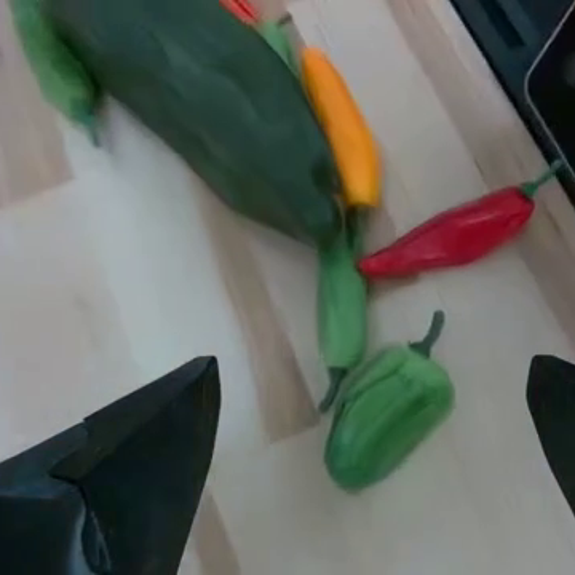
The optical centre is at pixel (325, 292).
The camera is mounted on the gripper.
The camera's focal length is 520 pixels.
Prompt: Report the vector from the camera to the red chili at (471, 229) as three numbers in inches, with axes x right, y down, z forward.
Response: [1.6, -0.7, 5.8]

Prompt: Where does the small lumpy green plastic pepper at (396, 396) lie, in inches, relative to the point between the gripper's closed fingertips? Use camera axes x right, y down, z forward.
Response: [0.3, 0.3, 0.7]

